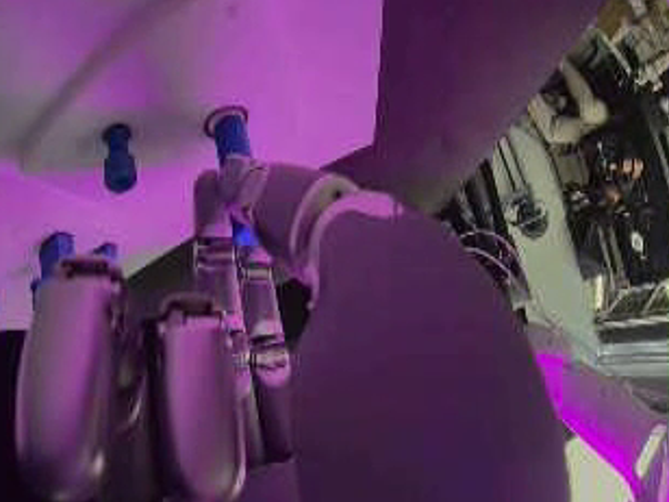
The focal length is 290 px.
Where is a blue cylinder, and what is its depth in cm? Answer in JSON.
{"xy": [122, 170], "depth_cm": 9.5}
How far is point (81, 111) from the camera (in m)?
0.08
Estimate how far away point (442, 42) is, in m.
0.13
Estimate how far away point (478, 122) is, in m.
0.25
